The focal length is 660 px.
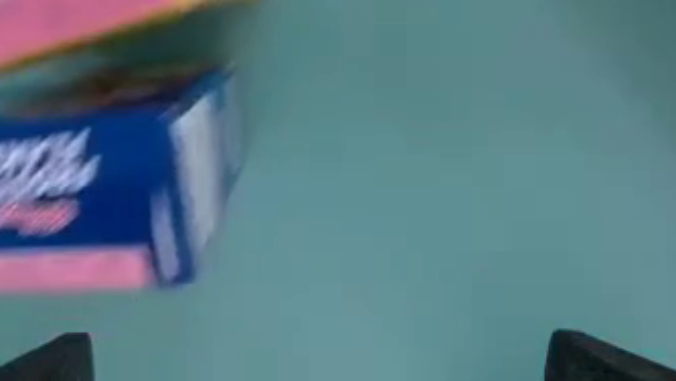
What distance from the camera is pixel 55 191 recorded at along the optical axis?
14.6 centimetres

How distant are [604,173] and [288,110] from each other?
0.422ft

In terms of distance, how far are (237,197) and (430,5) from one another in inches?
4.13

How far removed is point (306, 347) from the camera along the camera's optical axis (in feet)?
0.95

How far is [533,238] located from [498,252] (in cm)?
1.5

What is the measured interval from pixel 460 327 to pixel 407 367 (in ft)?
0.10

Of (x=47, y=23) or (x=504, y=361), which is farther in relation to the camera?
(x=504, y=361)

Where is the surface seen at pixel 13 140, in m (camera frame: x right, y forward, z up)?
(-0.074, 0.144, 0.011)

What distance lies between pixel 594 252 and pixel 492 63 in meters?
0.09

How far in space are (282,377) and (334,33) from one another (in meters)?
0.15

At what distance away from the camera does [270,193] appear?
273 millimetres

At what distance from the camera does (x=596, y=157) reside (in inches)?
10.77

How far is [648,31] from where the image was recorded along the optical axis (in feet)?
0.86

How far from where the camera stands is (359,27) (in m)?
0.26

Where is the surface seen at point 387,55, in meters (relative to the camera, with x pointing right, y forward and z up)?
(0.018, 0.261, 0.051)

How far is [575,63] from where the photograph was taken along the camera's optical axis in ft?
0.87

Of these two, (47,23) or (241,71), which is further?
(241,71)

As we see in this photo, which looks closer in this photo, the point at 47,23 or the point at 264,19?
the point at 47,23

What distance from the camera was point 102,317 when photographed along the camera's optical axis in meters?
0.28

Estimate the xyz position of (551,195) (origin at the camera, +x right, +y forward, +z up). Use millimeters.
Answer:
(86, 277, -3)

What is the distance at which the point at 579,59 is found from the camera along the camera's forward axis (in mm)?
264
